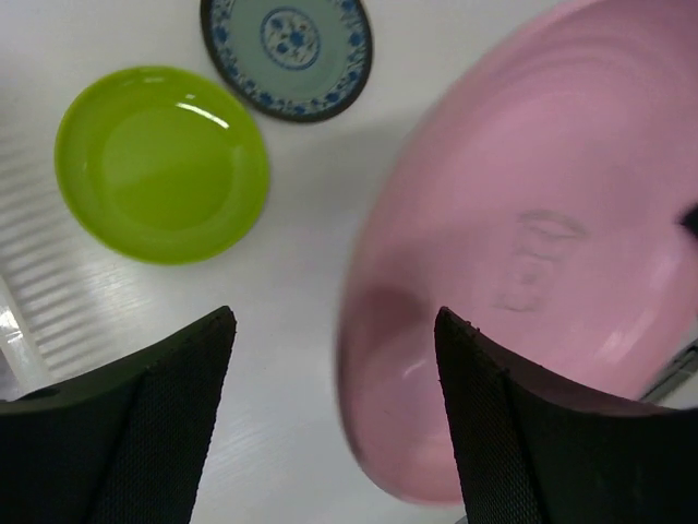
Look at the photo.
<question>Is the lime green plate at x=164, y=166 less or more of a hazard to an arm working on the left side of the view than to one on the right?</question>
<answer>more</answer>
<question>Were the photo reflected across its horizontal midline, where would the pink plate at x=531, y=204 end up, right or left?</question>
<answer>right</answer>
